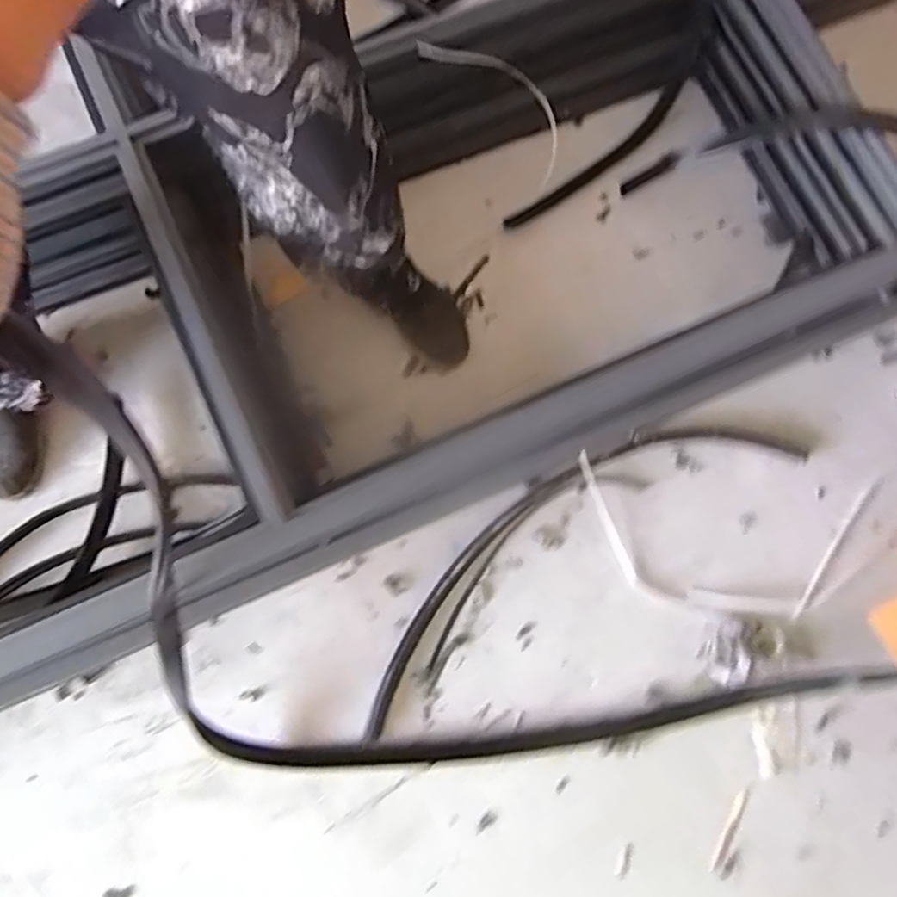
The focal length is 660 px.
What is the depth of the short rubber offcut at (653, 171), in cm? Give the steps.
Opposite edges: (619, 190), (681, 155)
Real size ≈ 12.4 cm
Size in the image = √((681 − 619)² + (190 − 155)²) = 71 px
Distance from the camera = focal length × real size ÷ size in the image = 660 × 12.4 ÷ 71 = 115.3 cm
